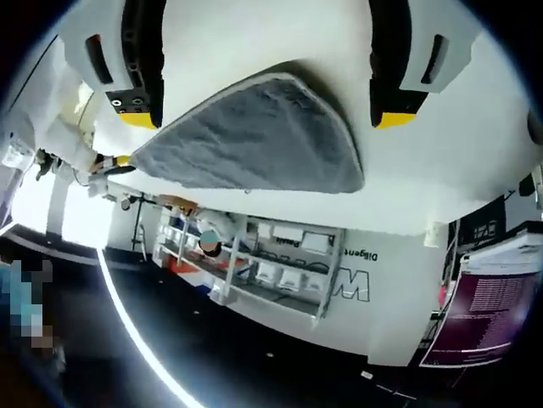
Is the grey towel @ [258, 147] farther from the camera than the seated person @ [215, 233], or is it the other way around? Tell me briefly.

Probably the seated person.

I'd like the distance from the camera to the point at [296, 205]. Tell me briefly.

About 0.67 metres.

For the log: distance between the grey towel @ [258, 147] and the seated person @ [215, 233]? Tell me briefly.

1.85 metres or so.

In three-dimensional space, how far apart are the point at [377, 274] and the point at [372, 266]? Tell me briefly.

About 0.15 metres apart.

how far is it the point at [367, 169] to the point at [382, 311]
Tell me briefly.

About 2.76 metres, straight-line.

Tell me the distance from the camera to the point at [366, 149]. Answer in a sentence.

It's about 0.21 metres away.

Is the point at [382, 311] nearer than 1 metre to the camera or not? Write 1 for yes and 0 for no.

0

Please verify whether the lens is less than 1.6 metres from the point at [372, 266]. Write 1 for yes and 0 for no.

0

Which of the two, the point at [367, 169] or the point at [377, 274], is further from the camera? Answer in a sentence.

The point at [377, 274] is more distant.

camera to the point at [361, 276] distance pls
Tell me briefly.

2.27 metres from the camera.

